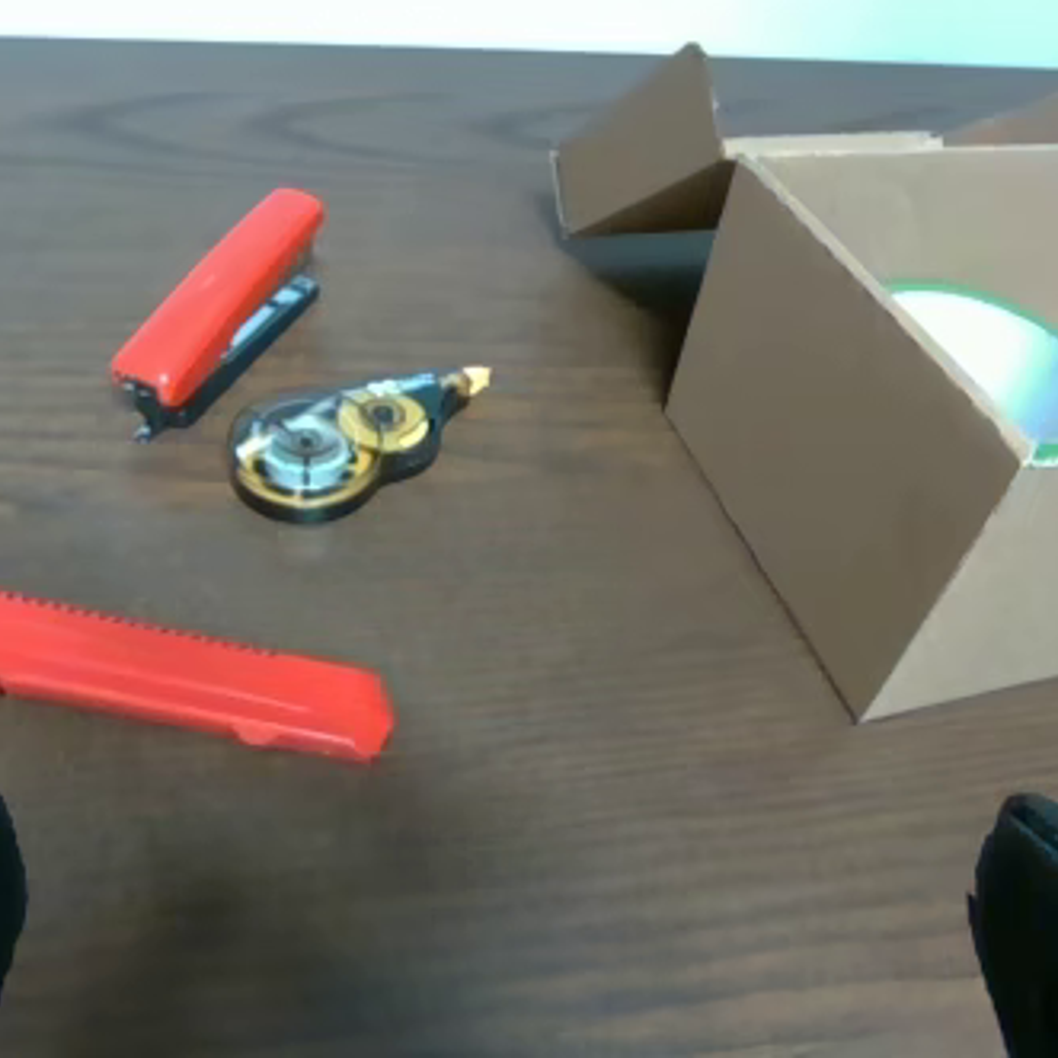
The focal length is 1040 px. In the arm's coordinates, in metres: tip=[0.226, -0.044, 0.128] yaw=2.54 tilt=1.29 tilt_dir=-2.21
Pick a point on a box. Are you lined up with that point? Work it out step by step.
Box: at (982, 567)
Where the gripper would land if it went straight down: below the image
Error right in the image ≈ 0.125 m
Error up in the image ≈ 0.117 m
Image right, in the arm's axes = (cos(yaw), sin(yaw)) = (cos(2.54), sin(2.54)) = (-0.824, 0.566)
Image up, in the arm's axes = (-sin(yaw), cos(yaw)) = (-0.566, -0.824)
Move = error right · image right + error up · image up = 0.125 · (-0.824, 0.566) + 0.117 · (-0.566, -0.824) = (-0.169, -0.026) m
Goal = tip + move = (0.226, -0.044) + (-0.169, -0.026) = (0.057, -0.070) m
Distance to move = √((-0.169)² + (-0.026)²) = 0.171 m
Lined up (within 0.02 m)? 0.171 ≥ 0.02, so no
